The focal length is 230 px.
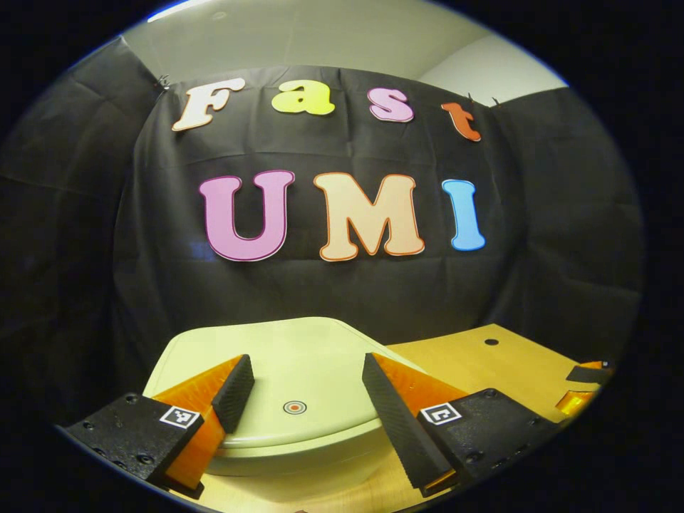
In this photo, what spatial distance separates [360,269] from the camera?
2.180 ft

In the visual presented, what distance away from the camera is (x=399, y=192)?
672 millimetres

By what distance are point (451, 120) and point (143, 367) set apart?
1712 mm

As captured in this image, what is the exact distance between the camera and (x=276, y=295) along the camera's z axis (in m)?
0.624

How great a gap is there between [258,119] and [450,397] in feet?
2.703

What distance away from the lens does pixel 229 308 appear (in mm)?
600

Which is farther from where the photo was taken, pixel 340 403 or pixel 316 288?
pixel 316 288

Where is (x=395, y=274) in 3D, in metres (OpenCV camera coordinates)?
(0.164, 0.062, 0.687)

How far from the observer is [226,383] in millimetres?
97

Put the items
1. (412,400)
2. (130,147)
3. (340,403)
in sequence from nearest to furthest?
(412,400) → (340,403) → (130,147)

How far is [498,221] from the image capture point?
75.2 centimetres

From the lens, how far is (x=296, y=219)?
61.9 cm

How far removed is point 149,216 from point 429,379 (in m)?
0.813

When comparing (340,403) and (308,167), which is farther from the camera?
(308,167)

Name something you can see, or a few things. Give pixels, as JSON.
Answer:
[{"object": "closed bin lid", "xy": [278, 356]}]

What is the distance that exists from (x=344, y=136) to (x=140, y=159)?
716 millimetres

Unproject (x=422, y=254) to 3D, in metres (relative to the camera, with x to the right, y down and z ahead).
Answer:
(0.260, -0.010, 0.700)

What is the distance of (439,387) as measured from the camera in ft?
0.314
